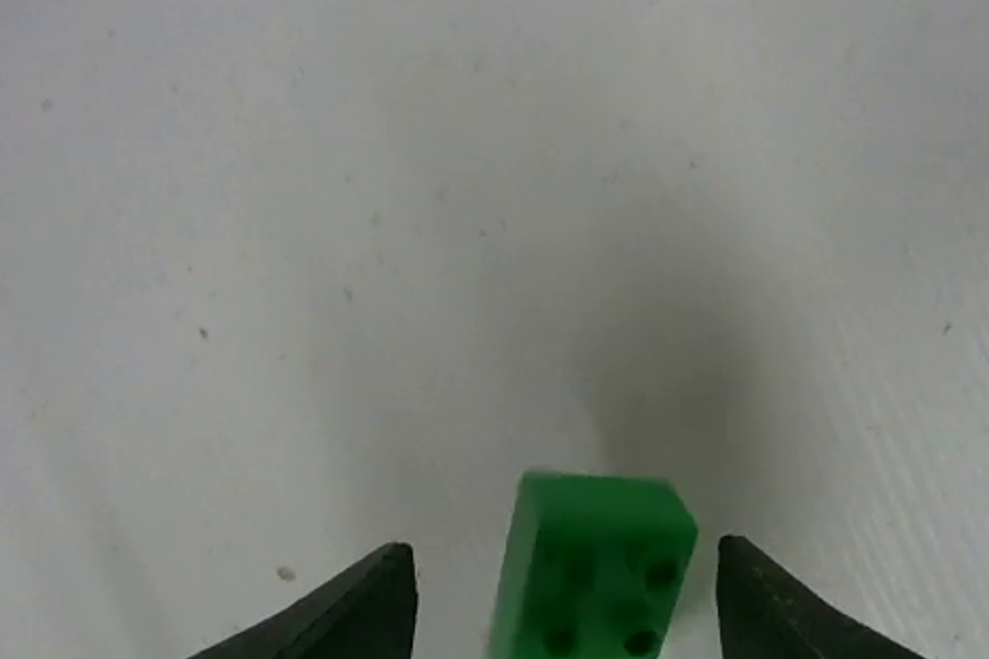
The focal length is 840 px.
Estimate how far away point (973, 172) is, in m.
0.17
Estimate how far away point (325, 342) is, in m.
0.22
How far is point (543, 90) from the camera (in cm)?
19.2
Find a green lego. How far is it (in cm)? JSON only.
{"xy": [598, 545], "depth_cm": 15.7}
